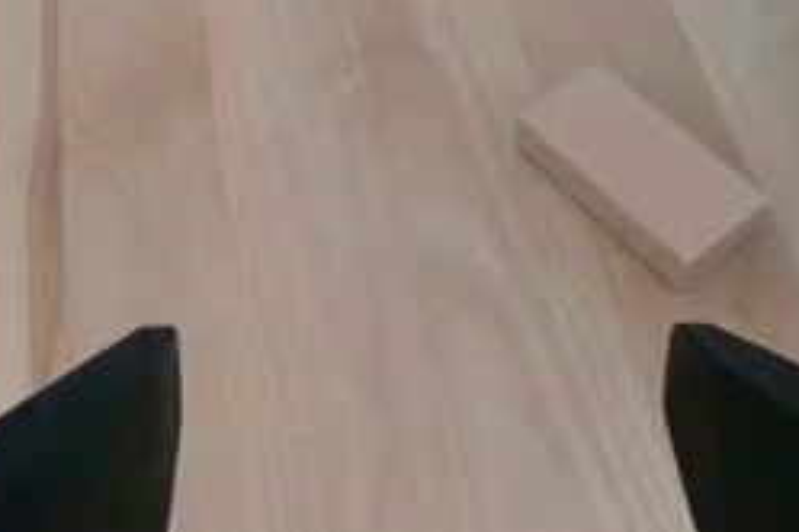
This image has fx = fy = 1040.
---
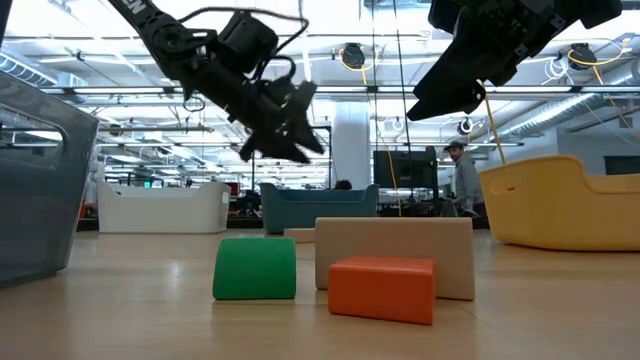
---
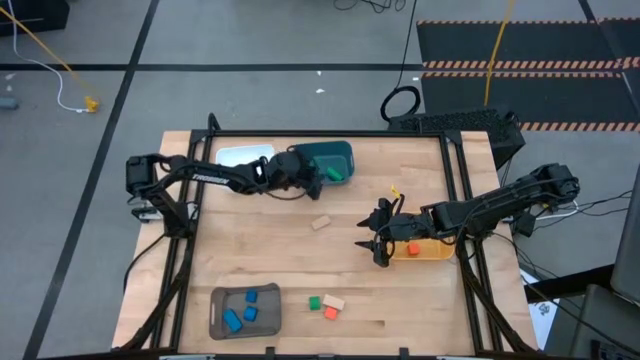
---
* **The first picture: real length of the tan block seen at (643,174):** 6.2 cm
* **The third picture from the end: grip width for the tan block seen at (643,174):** 3.3 cm
